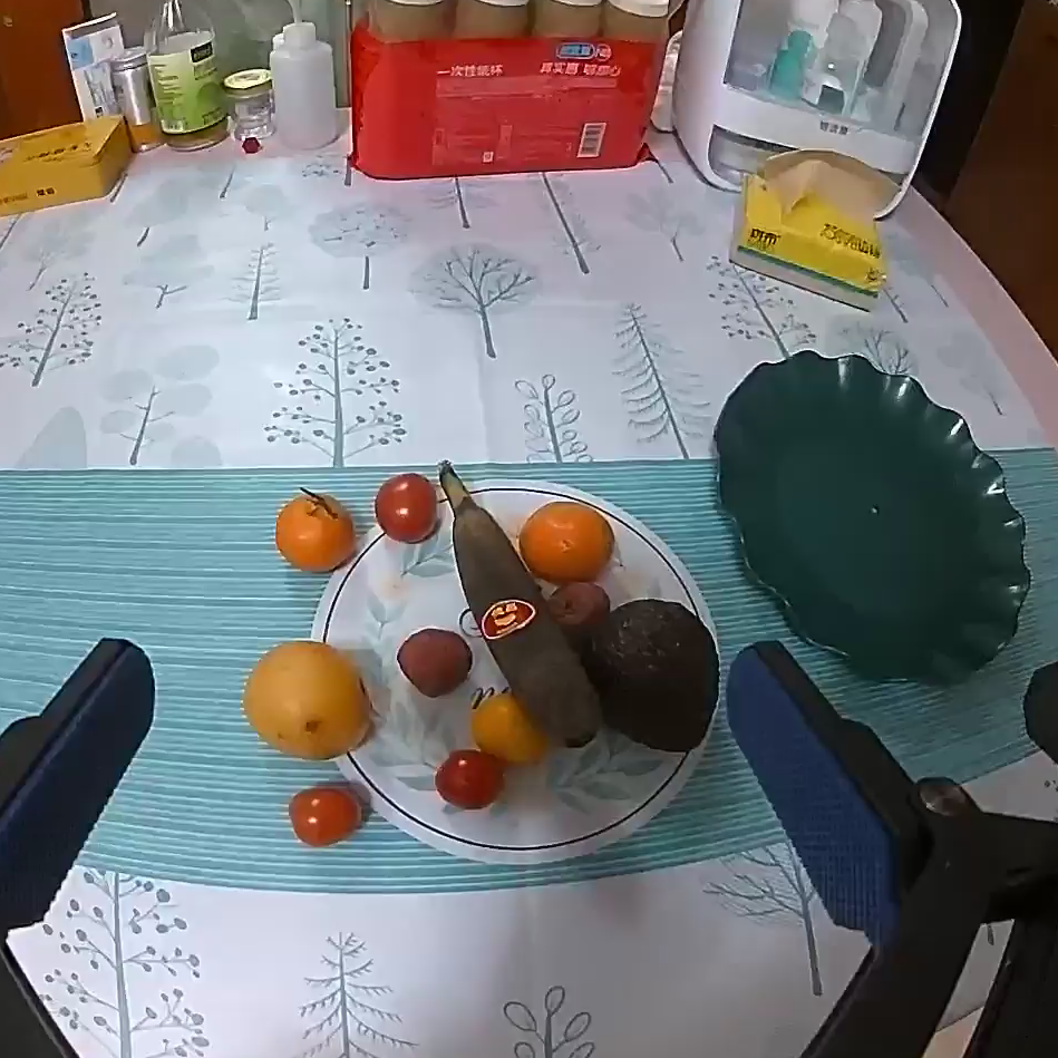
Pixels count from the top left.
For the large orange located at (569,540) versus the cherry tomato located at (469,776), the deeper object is the large orange.
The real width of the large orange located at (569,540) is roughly 47 mm.
